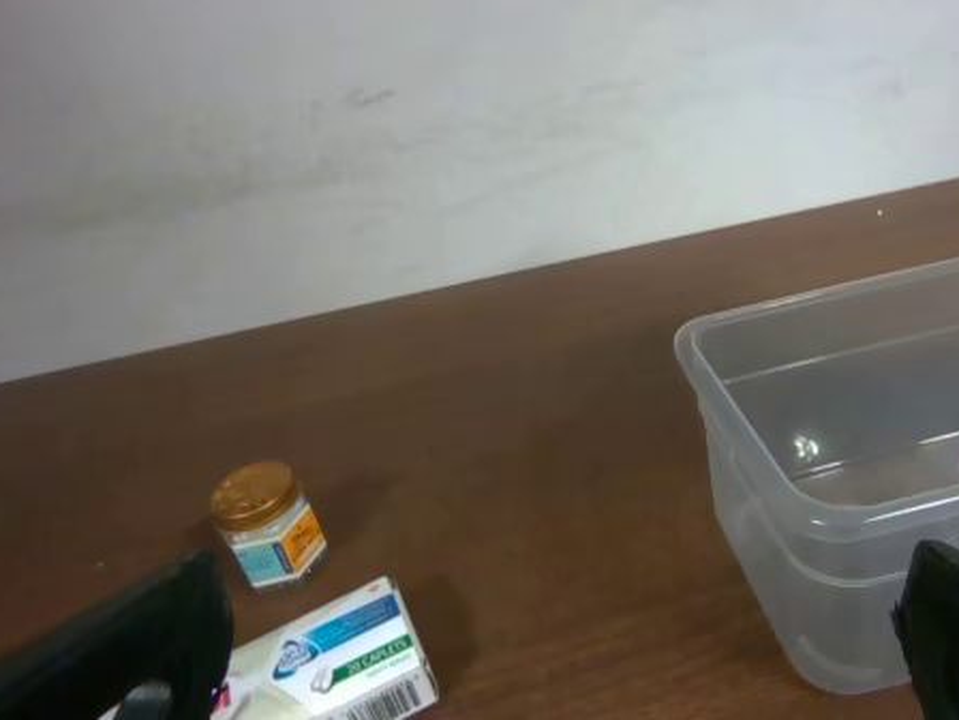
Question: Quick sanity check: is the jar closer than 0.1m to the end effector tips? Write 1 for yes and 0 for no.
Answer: 0

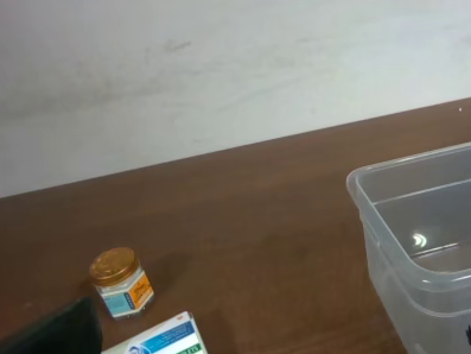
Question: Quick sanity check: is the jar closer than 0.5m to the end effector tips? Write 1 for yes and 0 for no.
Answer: 1

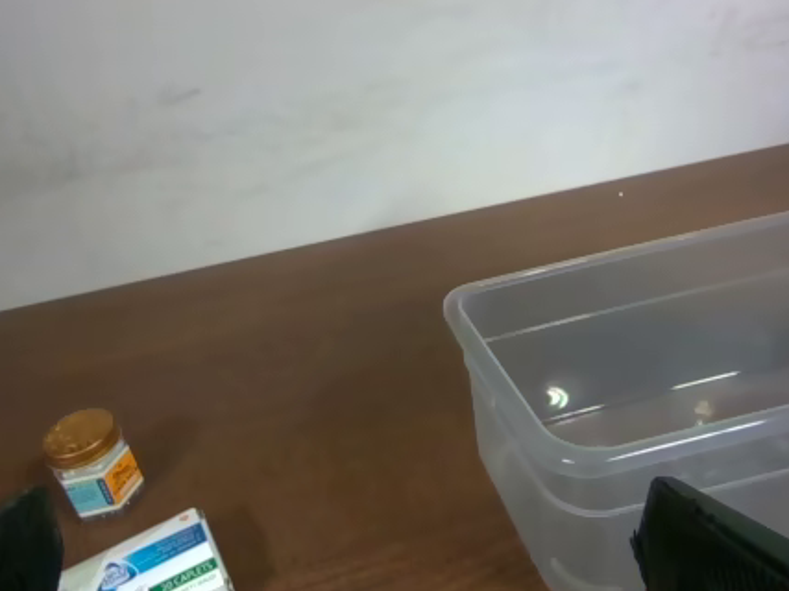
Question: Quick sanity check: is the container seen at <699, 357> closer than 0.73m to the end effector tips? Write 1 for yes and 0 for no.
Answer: 1

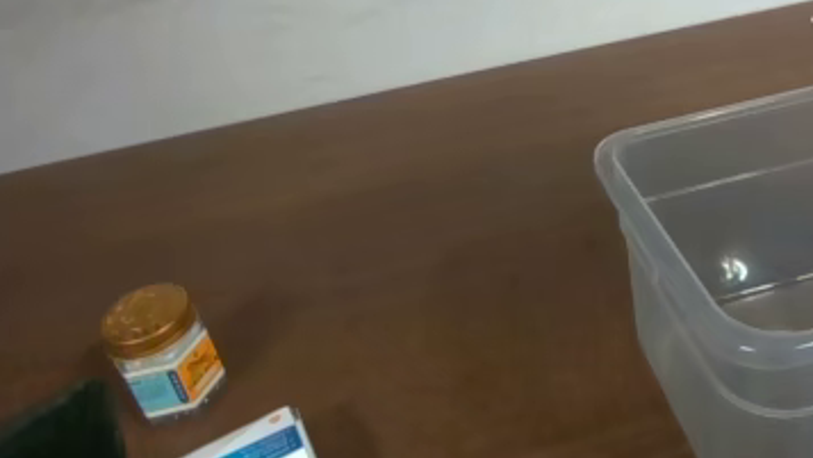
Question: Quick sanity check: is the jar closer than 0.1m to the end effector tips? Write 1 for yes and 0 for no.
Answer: 0

